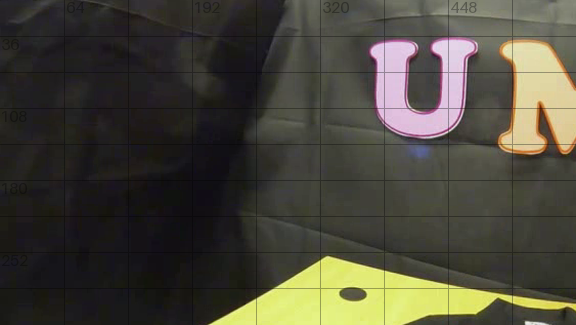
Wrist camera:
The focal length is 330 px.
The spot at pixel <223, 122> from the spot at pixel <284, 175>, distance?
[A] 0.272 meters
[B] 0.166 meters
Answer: A
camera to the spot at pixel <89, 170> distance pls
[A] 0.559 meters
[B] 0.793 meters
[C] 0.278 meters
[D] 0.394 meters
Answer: A
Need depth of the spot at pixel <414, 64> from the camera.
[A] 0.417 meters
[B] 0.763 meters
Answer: B
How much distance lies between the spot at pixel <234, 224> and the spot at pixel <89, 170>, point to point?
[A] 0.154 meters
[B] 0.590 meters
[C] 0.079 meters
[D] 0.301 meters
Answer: B
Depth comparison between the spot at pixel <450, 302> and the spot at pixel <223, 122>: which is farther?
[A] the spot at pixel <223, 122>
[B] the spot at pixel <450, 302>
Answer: A
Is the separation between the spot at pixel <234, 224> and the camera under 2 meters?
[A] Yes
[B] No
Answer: A
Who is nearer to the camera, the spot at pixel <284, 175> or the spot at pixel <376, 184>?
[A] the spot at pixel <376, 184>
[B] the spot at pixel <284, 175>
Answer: A
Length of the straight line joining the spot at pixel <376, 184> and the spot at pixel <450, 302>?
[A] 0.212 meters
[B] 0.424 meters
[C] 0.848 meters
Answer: B
